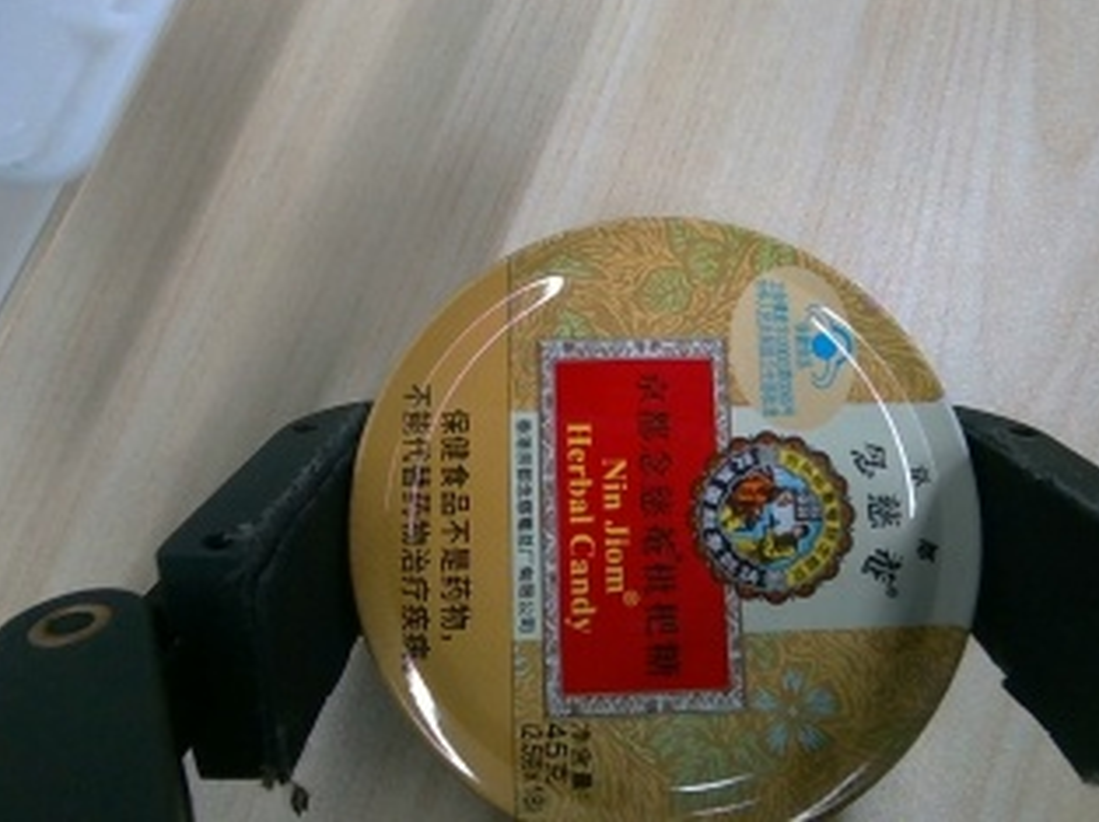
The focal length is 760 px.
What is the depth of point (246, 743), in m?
0.067
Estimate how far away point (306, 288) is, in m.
0.111
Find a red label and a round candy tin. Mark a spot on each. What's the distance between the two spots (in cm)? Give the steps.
Red label: at (642, 603), depth ≈ 7.6 cm
Round candy tin: at (663, 491), depth ≈ 7.8 cm
Offset across the image ≈ 1.1 cm
Depth offset = 7.8 - 7.6 = 0.2 cm
Total distance = √(offset across the image² + depth offset²) = √(1.1² + 0.2²) = 1.1 cm
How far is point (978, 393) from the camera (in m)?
0.115
